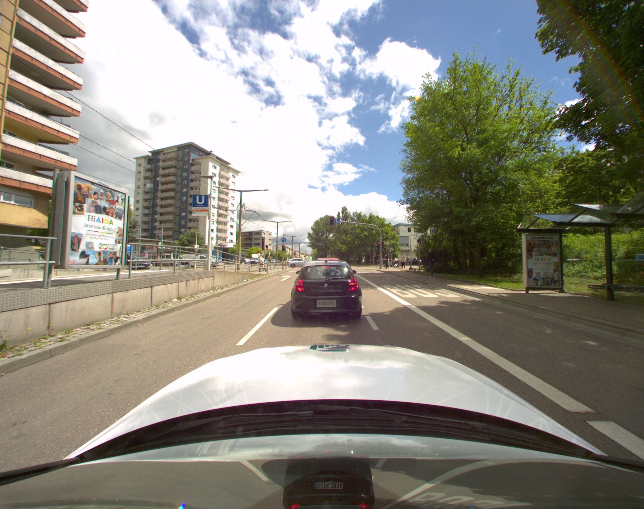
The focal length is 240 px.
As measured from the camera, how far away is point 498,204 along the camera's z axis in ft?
42.4

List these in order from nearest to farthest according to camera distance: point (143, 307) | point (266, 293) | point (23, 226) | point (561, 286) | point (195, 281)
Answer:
point (143, 307)
point (195, 281)
point (266, 293)
point (561, 286)
point (23, 226)

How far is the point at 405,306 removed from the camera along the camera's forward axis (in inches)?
282

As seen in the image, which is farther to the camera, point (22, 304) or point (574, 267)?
point (574, 267)

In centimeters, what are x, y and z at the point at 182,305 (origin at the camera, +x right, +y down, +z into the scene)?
(-429, 154, 718)

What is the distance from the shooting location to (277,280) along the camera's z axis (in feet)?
50.3

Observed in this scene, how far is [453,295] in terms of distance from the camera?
904cm

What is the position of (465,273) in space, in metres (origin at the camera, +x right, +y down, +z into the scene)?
(10.90, 1.55, 18.95)

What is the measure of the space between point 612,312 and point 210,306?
1034 cm

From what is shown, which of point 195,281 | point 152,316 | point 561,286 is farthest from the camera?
point 561,286

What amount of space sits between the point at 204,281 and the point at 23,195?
83.8 feet

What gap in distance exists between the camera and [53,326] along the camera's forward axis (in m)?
4.28

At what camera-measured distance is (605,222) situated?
7581mm

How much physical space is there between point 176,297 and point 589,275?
18.0m

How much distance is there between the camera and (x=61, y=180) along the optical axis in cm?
460

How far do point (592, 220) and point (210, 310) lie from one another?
39.1 feet

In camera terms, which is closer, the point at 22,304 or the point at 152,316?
the point at 22,304

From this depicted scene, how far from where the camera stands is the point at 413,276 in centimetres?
1615

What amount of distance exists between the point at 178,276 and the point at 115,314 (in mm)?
2395

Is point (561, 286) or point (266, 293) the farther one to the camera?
point (561, 286)

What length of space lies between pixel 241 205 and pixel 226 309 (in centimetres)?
2437

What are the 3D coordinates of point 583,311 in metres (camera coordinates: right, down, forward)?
(6.12, 1.37, 5.75)

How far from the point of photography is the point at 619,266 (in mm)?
11150
